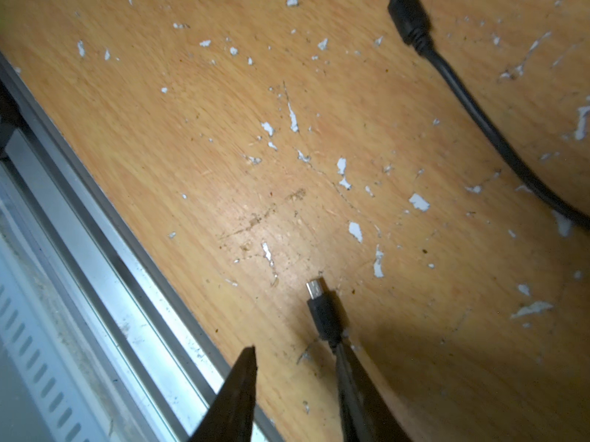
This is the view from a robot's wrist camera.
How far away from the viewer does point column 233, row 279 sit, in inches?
Maybe 5.3 inches.

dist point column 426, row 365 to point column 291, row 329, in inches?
Around 2.4 inches, point to point.

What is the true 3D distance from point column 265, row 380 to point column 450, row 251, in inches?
Somewhere around 4.2 inches.

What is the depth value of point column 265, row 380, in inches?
5.1 inches.

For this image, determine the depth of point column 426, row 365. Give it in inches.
Estimated at 4.3 inches.

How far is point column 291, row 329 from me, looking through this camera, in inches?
Around 4.9 inches.

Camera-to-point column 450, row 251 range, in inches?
Roughly 4.2 inches from the viewpoint.

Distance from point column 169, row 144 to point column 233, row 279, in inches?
About 3.3 inches.

